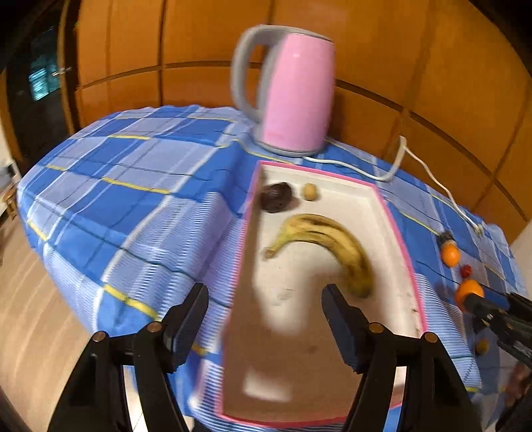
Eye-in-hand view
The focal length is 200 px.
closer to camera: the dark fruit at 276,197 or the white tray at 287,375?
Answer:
the white tray
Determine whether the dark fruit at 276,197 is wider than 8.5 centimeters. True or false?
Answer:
false
